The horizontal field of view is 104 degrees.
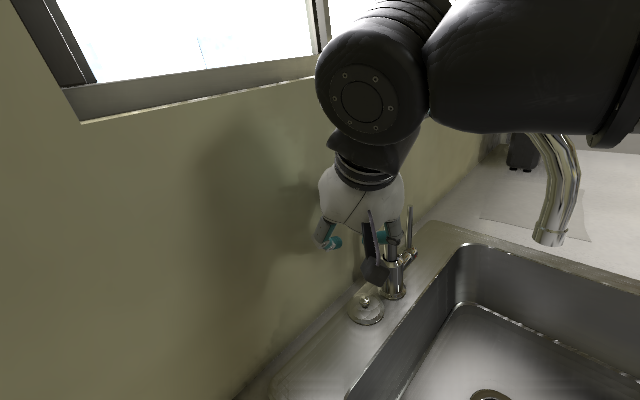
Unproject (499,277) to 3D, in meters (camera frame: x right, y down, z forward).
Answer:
(0.399, 0.172, 0.564)

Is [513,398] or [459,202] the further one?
[459,202]

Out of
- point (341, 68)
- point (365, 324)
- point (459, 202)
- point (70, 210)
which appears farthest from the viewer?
point (459, 202)

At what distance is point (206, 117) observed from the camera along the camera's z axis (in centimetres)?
24.9

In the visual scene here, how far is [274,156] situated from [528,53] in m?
0.259

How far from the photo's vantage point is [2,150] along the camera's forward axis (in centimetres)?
16.7

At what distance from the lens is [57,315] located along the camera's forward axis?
20.7 cm

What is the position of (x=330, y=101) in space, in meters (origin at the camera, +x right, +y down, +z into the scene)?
(0.006, -0.060, 0.156)

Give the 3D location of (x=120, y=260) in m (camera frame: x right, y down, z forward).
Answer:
(-0.180, 0.055, 0.228)

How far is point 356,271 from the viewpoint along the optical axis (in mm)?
520

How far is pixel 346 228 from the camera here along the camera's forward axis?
0.459m

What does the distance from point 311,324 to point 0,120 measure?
0.442 m

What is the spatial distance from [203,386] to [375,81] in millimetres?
400

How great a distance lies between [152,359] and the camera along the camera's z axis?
0.271 m

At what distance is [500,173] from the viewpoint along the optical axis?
2.770 ft

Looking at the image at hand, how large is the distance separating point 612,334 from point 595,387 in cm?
9.9

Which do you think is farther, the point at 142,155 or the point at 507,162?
the point at 507,162

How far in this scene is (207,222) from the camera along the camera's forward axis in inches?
10.86

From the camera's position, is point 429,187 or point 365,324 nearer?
point 365,324

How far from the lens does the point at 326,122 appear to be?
0.361m

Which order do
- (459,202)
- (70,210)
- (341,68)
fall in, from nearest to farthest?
1. (341,68)
2. (70,210)
3. (459,202)

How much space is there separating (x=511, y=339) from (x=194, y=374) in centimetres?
61.5

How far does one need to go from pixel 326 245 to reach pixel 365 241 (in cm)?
9.5
